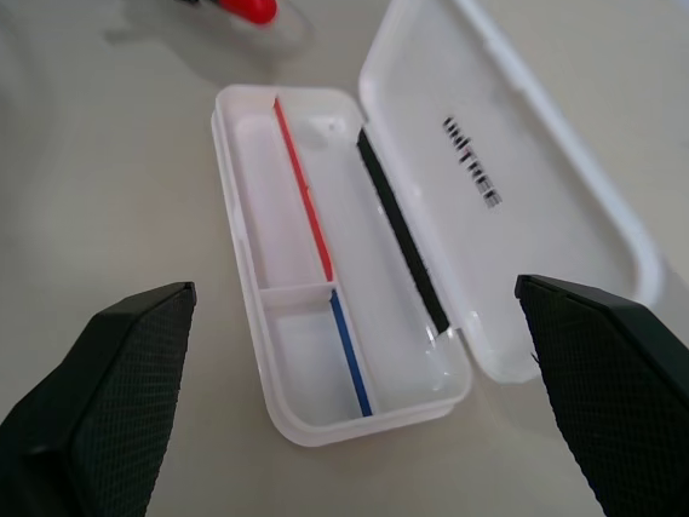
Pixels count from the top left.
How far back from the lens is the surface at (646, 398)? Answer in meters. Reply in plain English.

It's roughly 0.066 m from the lens.

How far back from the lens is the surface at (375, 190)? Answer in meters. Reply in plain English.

It's roughly 0.284 m from the lens.

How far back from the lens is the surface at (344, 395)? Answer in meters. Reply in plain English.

It's roughly 0.211 m from the lens.

